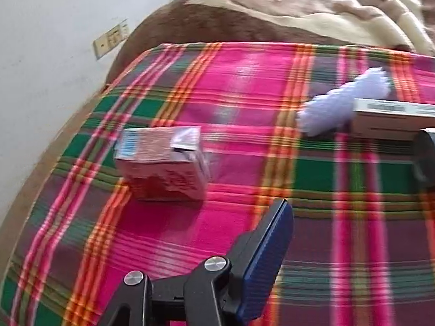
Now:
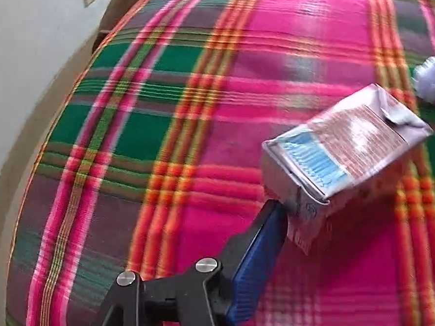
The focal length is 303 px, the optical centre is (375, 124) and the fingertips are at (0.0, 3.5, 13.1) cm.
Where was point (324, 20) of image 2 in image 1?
[251, 78]
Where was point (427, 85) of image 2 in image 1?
[306, 122]
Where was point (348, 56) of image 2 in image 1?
[260, 105]
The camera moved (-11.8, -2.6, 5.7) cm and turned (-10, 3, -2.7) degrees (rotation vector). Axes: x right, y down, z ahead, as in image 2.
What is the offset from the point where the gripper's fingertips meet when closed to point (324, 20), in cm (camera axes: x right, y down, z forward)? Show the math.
In image 1: (251, 78)
Lens distortion: too large to triangulate
Depth by eye ≈ 26.5 cm
Right of the camera ≈ -4.8 cm
Down from the camera ≈ -9.7 cm
From the fingertips = (right, down, depth) − fingertips = (-4.8, -9.7, 26.5) − (0.0, 3.5, 13.1) = (-4.8, -13.2, 13.4) cm
If I closed now, would that point be between the fingertips? no
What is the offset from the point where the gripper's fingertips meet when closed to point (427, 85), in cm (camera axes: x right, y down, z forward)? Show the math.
In image 1: (306, 122)
Lens distortion: small
Without the rotation = (306, 122) rotated by (10, -3, 2.7) degrees = (289, 64)
Parallax in x = 289 − 427 = -138 px
Pixels from centre = 289 − 375 = -86 px
Depth = (focal length × move right − pixels from centre × move ahead) / parallax = (303 × (-11.8) − (-86) × 5.7) / (-138) = (-3575.4 − (-490.2)) / (-138) = -3085.2 / (-138) = 22.4 cm
Right of the camera = (x − centre x) × depth / focal length = (427 − 375) × 22.4 / 303 = 3.8 cm
Down from the camera = (y − centre y) × depth / focal length = (85 − 124) × 22.4 / 303 = -2.9 cm
From the fingertips = (right, down, depth) − fingertips = (3.8, -2.9, 22.4) − (0.0, 3.5, 13.1) = (3.8, -6.4, 9.3) cm
If I closed now, would that point be between the fingertips? no
